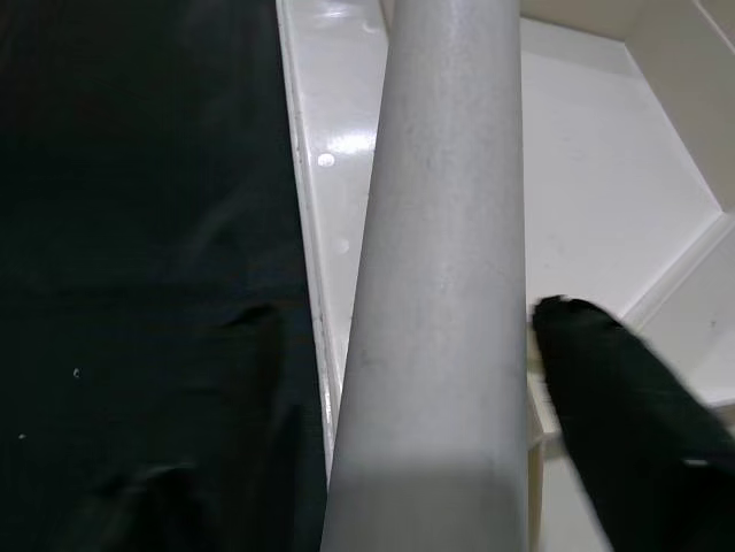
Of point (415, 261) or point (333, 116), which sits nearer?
point (415, 261)

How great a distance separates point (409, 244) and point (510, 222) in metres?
0.02

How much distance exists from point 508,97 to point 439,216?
0.134ft

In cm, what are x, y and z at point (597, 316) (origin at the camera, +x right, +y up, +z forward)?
(4.6, -0.9, 9.3)

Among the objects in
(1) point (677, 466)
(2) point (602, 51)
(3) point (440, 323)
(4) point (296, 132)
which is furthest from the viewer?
(2) point (602, 51)

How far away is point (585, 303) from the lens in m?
0.10

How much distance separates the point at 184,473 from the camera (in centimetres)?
5.8

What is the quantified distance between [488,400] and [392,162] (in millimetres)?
56

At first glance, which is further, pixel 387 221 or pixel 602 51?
pixel 602 51

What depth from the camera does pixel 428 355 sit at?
8.4cm

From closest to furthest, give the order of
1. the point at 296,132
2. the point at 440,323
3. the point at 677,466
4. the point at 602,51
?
1. the point at 677,466
2. the point at 440,323
3. the point at 296,132
4. the point at 602,51

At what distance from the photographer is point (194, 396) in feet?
0.23

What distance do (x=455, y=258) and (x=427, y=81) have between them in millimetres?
46

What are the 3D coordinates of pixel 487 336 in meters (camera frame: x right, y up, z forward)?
(0.022, -0.012, 0.085)

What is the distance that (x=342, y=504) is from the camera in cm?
8.2

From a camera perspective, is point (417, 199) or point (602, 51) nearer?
point (417, 199)

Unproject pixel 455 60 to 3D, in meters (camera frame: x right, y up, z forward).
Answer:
(0.020, 0.049, 0.108)

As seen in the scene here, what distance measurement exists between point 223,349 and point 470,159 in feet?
0.20

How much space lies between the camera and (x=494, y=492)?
0.254ft

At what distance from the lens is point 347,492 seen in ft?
0.27

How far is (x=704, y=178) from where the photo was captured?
266mm

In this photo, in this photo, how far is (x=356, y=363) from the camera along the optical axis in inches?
3.61
